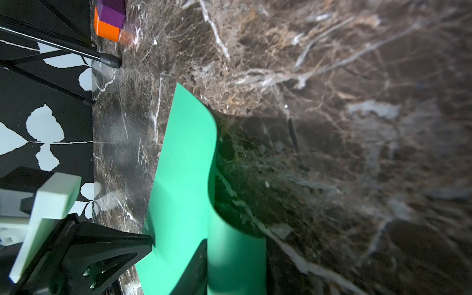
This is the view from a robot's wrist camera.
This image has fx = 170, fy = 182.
To place the orange block seen at <107, 31> at the green paper seen at <184, 220>, which direction across the image would it travel, left or right?
a) left
b) right
Answer:
b
Within the camera frame, is the orange block seen at <107, 31> situated up or down from the green paper seen at <184, 220>?
a) up
b) down
Answer:
a
If someone dragged the green paper seen at <184, 220> to the orange block seen at <107, 31>, would that drag bring the object closer to the camera or farther from it?
a) closer
b) farther
Answer:
b
